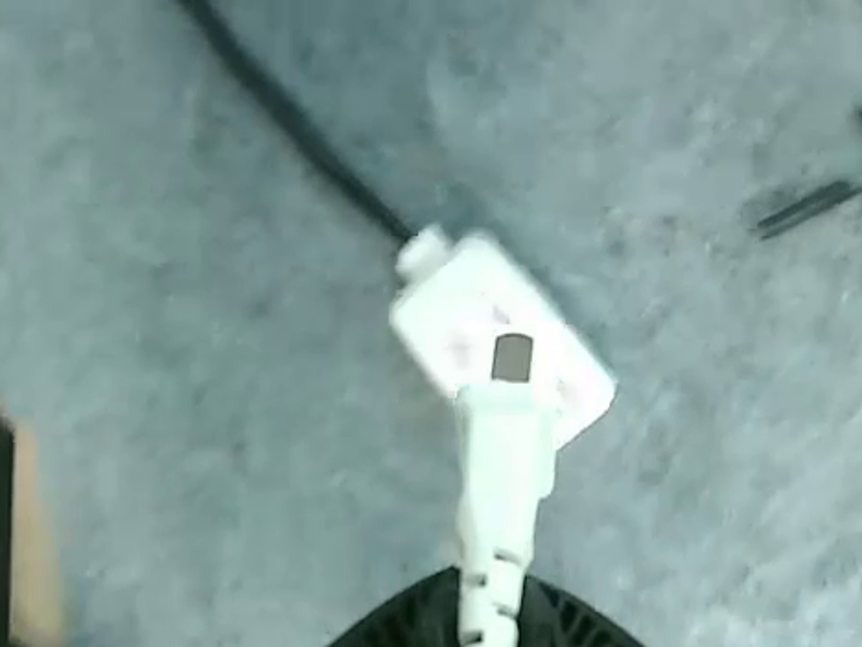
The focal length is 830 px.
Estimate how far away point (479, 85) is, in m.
0.18
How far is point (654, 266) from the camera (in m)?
0.20
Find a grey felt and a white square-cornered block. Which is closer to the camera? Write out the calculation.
Grey felt: at (844, 493), depth ≈ 20.9 cm
White square-cornered block: at (465, 295), depth ≈ 18.1 cm
Depths: 18.1 < 20.9
Closer to the camera: white square-cornered block
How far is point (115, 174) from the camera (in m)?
0.19
